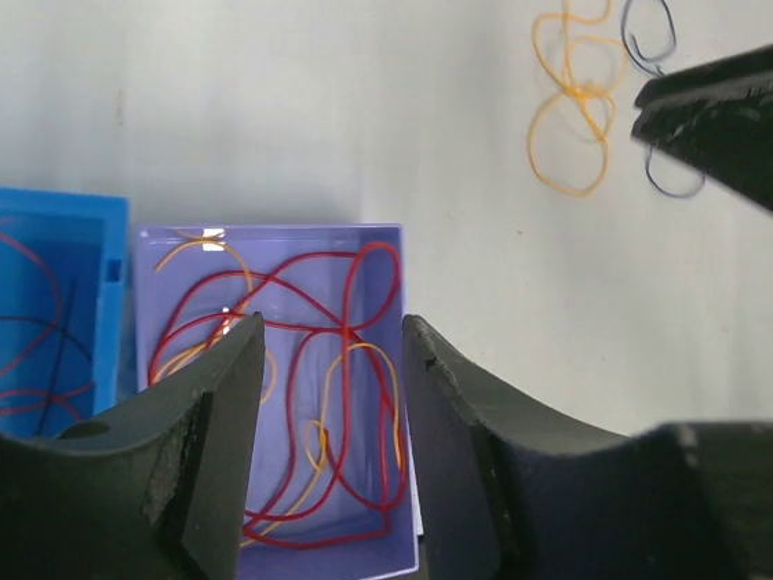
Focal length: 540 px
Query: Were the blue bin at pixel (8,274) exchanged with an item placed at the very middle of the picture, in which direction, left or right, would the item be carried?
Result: Left
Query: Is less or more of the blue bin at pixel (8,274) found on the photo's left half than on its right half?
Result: More
